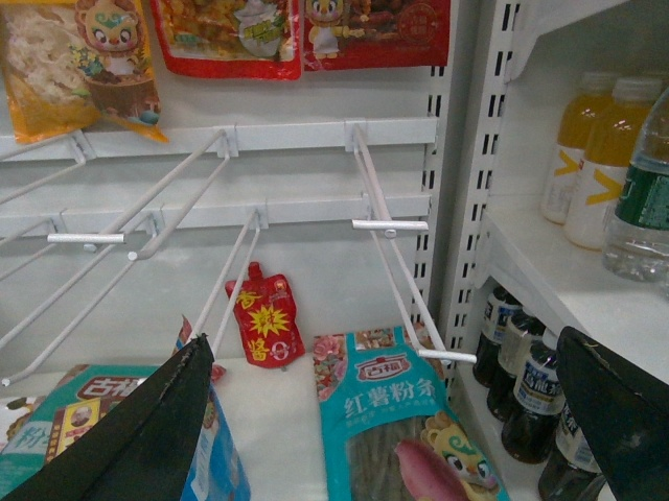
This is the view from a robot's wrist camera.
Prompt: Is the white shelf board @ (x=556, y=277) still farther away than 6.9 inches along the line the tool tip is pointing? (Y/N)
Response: Y

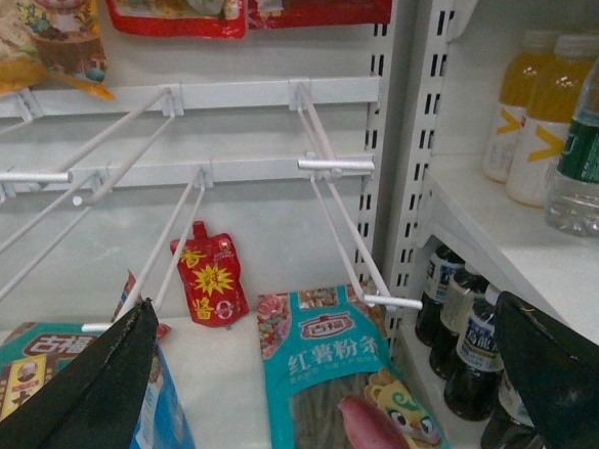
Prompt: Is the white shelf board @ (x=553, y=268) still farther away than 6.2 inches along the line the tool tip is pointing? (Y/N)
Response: Y

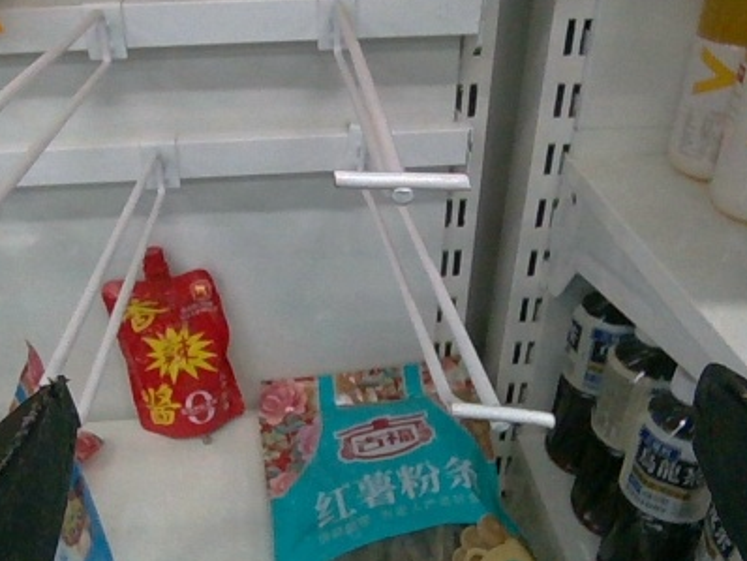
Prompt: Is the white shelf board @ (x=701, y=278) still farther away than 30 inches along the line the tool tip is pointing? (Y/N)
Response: N

